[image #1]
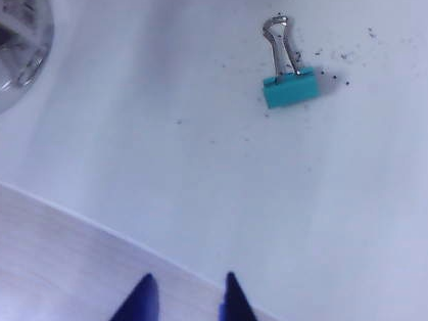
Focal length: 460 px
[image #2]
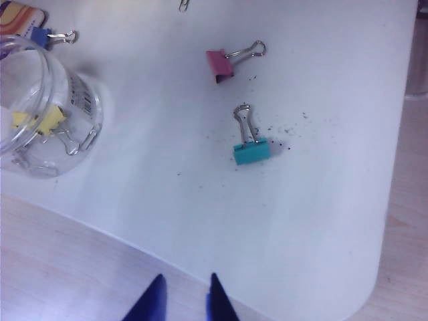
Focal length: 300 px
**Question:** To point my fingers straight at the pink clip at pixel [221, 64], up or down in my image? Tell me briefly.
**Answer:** Needs to go up.

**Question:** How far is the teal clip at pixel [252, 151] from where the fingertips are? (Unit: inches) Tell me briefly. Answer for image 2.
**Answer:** 5.4 inches.

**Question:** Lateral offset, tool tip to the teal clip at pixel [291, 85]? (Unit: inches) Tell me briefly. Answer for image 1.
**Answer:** That's 1.3 inches to the right.

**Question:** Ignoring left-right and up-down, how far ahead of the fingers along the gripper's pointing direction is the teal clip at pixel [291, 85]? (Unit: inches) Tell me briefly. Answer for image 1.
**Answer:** 5.2 inches.

